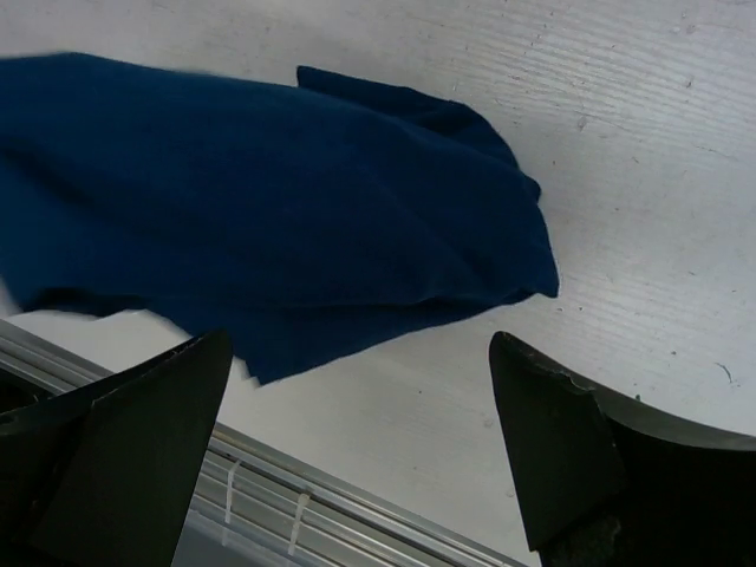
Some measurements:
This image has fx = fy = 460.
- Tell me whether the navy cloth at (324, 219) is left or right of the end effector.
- Relative to the gripper, the navy cloth at (324, 219) is on the left.
